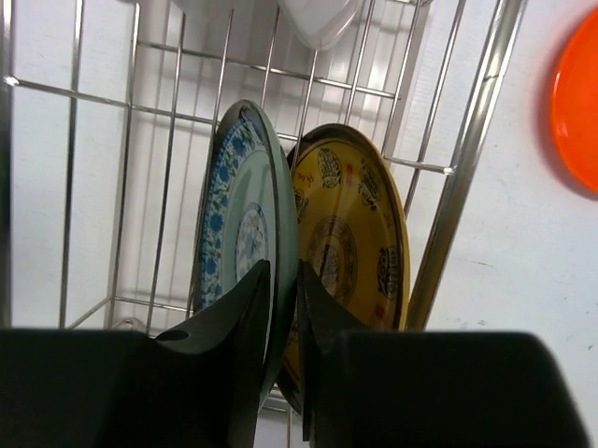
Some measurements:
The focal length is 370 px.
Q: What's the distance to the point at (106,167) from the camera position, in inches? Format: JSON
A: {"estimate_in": 11}
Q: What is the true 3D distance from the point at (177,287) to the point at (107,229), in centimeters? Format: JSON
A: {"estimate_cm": 7}
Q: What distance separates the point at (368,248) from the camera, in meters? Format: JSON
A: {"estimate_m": 0.17}
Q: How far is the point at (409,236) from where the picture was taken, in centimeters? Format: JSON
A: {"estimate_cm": 29}
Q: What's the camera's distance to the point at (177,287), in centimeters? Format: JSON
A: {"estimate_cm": 29}
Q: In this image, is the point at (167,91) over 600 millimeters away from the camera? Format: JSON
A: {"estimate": false}
